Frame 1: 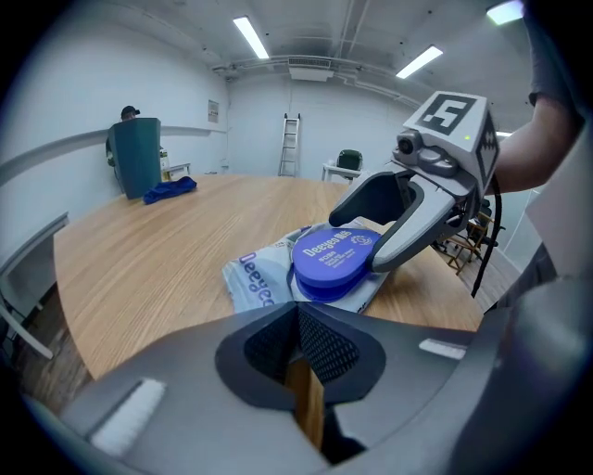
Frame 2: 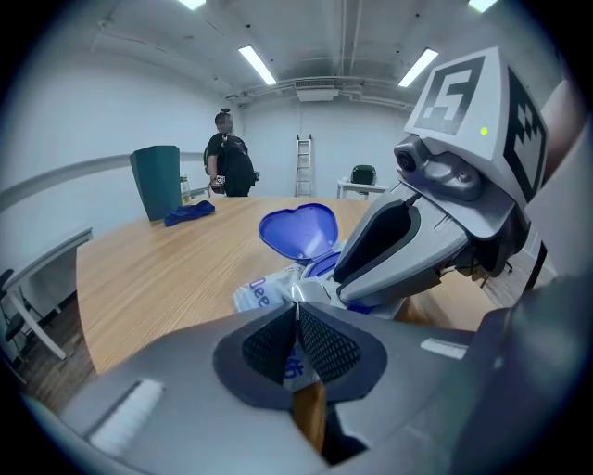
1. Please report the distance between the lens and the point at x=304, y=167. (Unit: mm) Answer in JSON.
{"value_mm": 3557}
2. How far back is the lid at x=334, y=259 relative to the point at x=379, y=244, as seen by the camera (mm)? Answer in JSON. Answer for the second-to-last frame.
{"value_mm": 27}
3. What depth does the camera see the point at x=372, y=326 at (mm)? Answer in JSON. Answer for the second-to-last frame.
{"value_mm": 59}
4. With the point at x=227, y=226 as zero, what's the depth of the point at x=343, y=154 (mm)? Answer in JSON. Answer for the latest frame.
{"value_mm": 2910}
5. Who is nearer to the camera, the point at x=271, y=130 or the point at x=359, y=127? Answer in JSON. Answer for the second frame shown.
{"value": "point at x=359, y=127"}
